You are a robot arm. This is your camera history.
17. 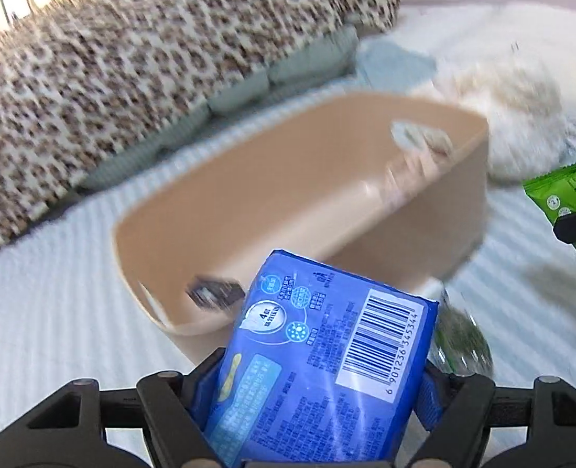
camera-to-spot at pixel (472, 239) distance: 31 cm
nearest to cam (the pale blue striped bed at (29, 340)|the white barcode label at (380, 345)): The white barcode label
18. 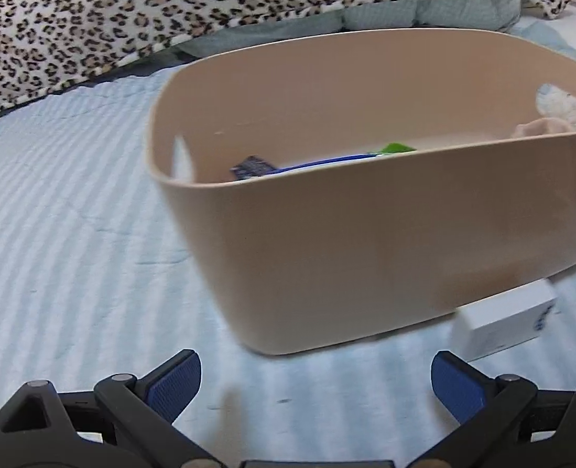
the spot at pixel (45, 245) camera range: 28 cm
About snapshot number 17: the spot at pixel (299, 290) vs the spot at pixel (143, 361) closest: The spot at pixel (299, 290)
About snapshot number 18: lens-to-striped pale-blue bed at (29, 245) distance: 29 cm
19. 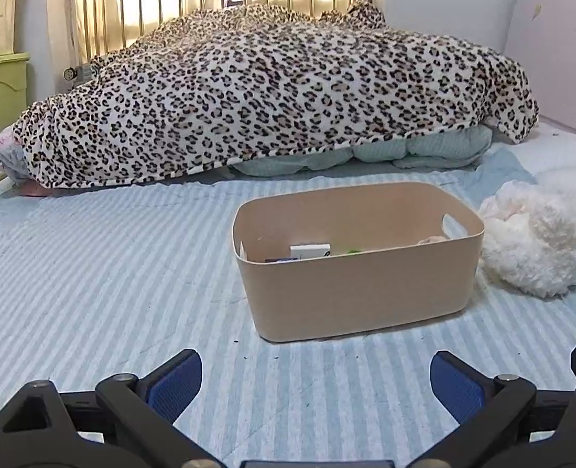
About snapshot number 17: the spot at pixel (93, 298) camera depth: 41 cm
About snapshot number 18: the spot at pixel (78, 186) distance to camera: 35 cm
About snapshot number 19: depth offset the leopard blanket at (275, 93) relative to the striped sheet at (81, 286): 30 cm
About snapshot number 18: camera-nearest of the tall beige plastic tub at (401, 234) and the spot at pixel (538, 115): The tall beige plastic tub at (401, 234)
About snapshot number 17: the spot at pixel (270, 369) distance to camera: 11 cm
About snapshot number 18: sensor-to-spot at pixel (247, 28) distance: 60 cm
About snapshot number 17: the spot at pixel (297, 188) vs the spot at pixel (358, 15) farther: The spot at pixel (358, 15)
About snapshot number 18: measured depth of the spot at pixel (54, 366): 20 cm
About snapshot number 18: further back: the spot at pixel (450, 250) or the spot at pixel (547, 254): The spot at pixel (547, 254)
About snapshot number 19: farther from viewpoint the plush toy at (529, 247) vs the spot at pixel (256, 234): The spot at pixel (256, 234)
